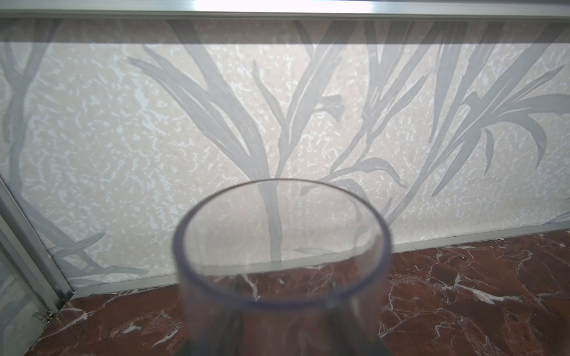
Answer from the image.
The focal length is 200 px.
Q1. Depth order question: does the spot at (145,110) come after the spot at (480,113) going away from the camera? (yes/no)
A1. no

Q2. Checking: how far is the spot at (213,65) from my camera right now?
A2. Roughly 10.7 in.

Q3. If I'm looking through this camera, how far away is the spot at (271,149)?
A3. About 13.0 in.

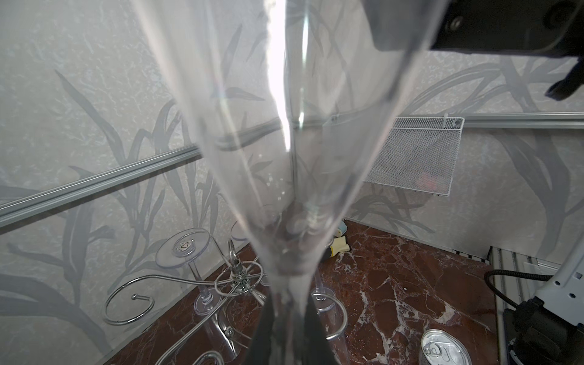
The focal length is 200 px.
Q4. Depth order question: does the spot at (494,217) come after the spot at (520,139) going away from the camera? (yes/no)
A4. yes

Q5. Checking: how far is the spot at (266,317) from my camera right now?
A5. Roughly 2.9 in.

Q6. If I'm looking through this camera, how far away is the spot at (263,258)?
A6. About 4.5 in.

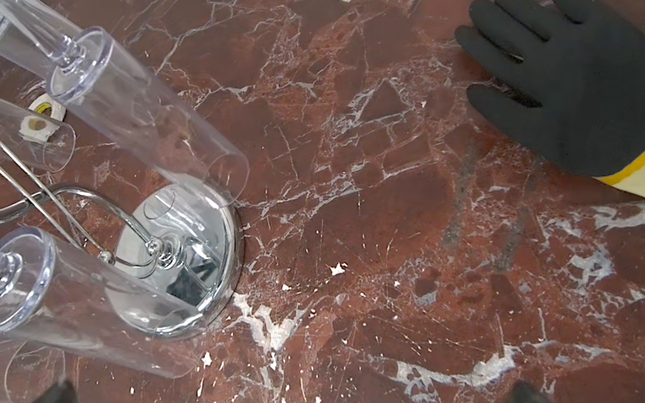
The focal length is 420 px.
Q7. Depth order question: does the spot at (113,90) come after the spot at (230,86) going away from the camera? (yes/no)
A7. no

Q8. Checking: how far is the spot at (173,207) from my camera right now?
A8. Roughly 16.9 in.

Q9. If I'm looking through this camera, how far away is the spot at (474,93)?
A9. About 13.9 in.

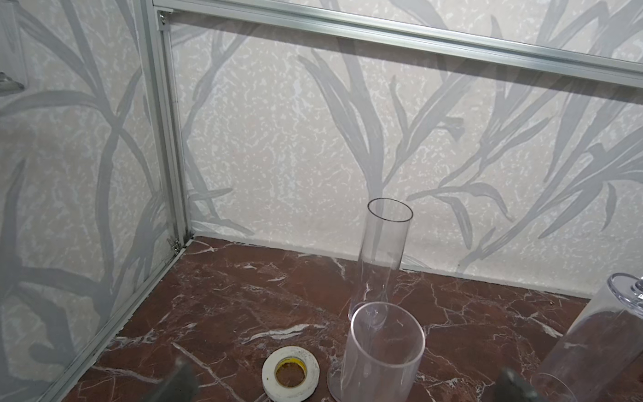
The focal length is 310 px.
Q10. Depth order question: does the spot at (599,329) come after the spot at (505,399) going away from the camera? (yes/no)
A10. yes

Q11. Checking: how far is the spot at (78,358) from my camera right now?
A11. Roughly 18.0 in.

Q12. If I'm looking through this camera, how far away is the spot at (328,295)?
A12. About 21.0 in.

